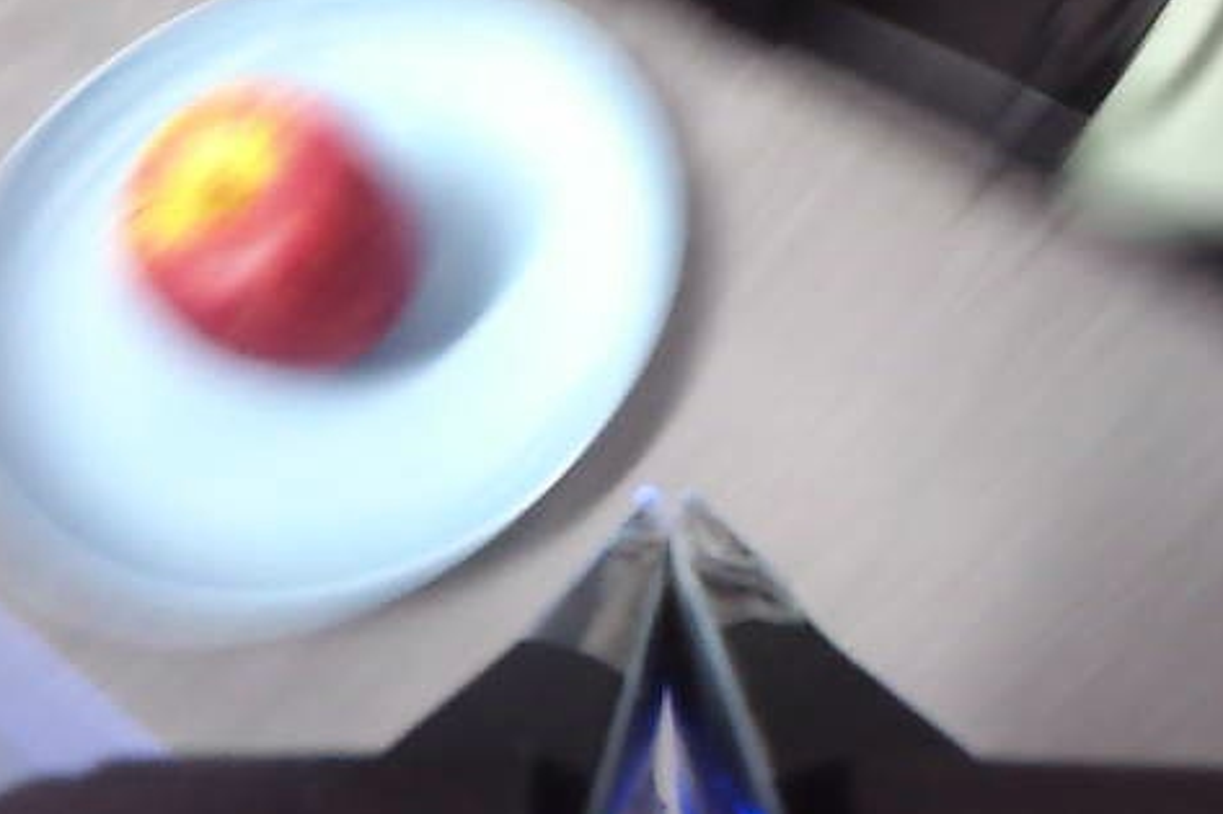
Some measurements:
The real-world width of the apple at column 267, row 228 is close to 0.057 metres.
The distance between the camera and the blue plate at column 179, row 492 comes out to 0.310 metres.
